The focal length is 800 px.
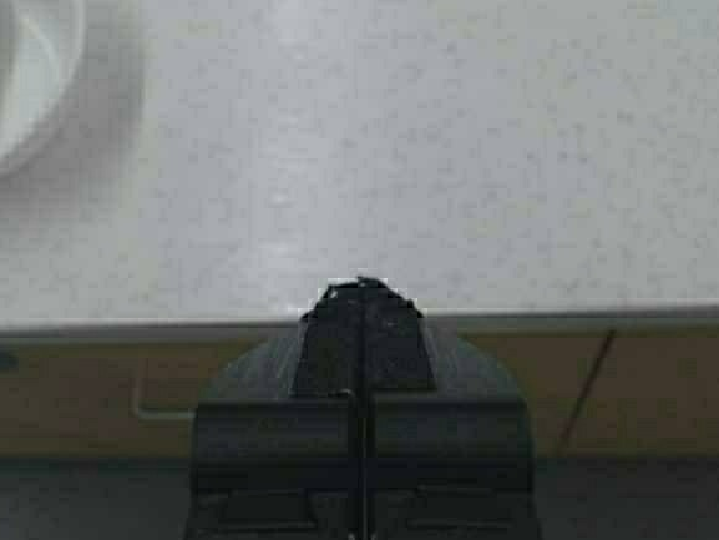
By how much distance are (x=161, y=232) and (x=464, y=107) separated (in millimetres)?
162

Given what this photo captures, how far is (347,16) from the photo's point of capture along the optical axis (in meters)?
0.414

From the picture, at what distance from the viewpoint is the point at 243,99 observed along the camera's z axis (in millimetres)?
411

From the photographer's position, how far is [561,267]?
0.360m

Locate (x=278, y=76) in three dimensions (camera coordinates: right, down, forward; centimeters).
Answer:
(-4.1, -9.9, 41.1)

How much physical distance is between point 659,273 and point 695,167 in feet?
0.175

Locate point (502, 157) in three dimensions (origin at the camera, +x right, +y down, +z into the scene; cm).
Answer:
(6.8, -5.3, 37.7)

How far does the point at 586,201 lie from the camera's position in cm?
36.5

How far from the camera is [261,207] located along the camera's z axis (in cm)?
39.3

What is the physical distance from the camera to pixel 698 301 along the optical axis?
34.9 centimetres

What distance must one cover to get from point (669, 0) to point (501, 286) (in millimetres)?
169

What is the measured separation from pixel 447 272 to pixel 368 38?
132 mm

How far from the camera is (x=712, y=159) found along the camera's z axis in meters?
0.360

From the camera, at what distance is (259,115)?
40.6cm

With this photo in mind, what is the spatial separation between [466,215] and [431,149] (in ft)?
0.124

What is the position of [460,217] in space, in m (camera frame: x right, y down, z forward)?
(0.047, -0.024, 0.373)

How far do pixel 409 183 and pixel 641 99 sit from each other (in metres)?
0.117

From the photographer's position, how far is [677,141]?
36.6 cm
